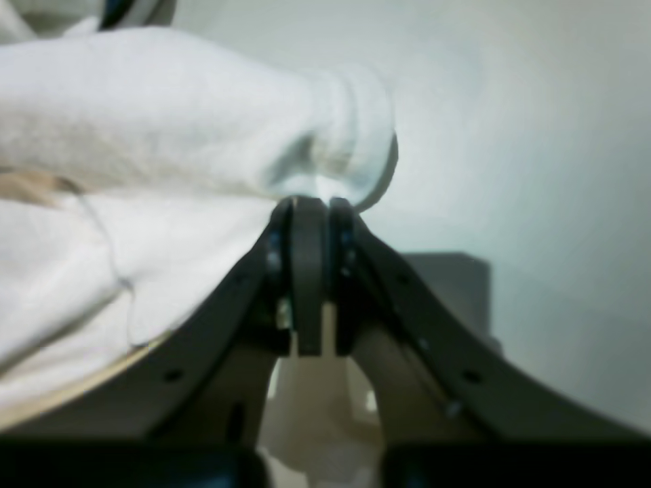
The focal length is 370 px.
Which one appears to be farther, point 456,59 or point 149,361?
point 456,59

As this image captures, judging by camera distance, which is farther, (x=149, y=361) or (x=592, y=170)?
(x=592, y=170)

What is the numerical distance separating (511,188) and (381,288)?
0.075 m

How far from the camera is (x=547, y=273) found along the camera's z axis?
0.123m

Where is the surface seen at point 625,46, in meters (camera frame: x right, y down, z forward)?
(0.097, -0.064, 0.114)

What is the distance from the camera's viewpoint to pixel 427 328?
0.225 ft

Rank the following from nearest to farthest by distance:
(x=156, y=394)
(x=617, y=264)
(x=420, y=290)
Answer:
(x=156, y=394), (x=420, y=290), (x=617, y=264)

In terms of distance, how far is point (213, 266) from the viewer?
13.3cm

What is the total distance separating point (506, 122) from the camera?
0.125 metres

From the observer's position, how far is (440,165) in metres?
0.132

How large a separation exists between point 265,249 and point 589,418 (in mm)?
72

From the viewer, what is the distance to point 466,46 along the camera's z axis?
0.416 feet

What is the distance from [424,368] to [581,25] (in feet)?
0.419

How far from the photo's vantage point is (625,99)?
11.4cm

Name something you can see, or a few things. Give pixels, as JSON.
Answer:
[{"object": "t-shirt", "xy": [114, 114]}]

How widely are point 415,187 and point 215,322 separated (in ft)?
0.292

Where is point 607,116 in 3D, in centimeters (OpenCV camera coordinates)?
(9.2, -4.2, 11.6)

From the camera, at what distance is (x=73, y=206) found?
143 mm
